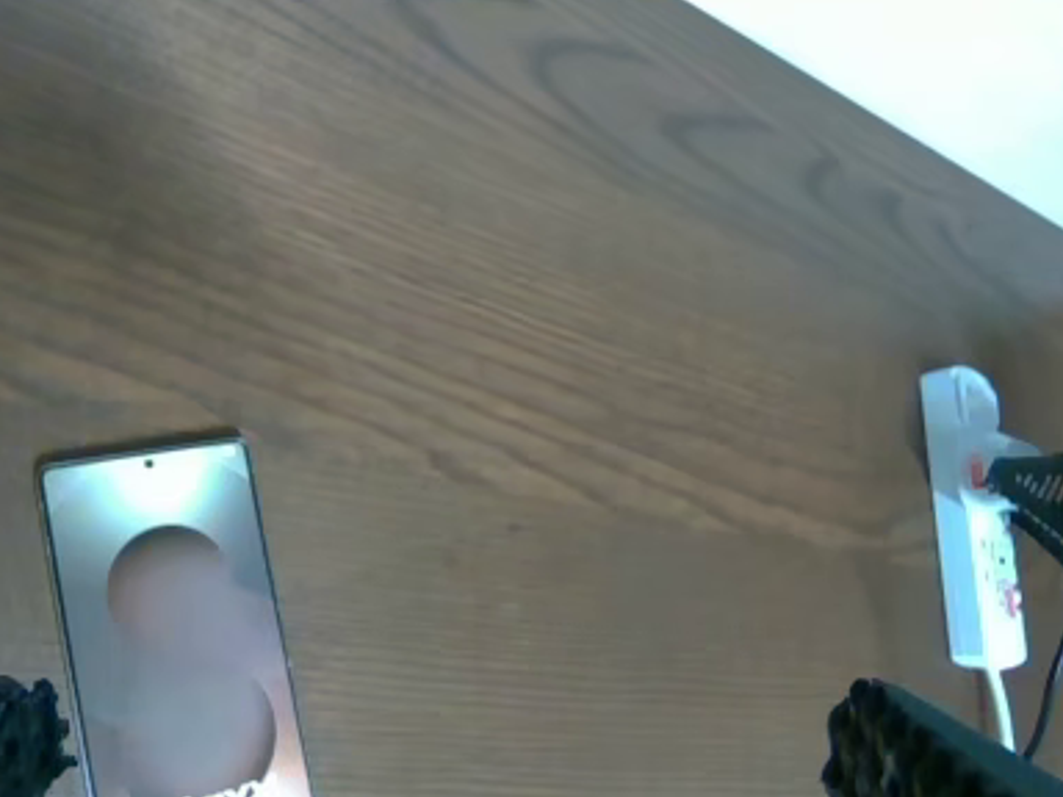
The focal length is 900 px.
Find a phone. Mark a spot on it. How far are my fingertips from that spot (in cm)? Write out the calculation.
Where the fingertips would meet: at (438, 732), depth ~ 9.5 cm
Phone: at (197, 781), depth ~ 31.9 cm
Forward = object depth - fingertip depth = 31.9 - 9.5 = 22.4 cm
Right of the fingertips ~ -8.8 cm
Down from the fingertips ~ 9.7 cm
Distance = sqrt(forward**2 + right**2 + down**2) = sqrt(22.4**2 + (-8.8)**2 + 9.7**2) = 25.9 cm
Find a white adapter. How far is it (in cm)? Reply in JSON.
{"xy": [959, 402], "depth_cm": 62.2}
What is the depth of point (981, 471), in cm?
59.6
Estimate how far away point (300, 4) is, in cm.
42.1
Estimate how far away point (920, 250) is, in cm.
69.7
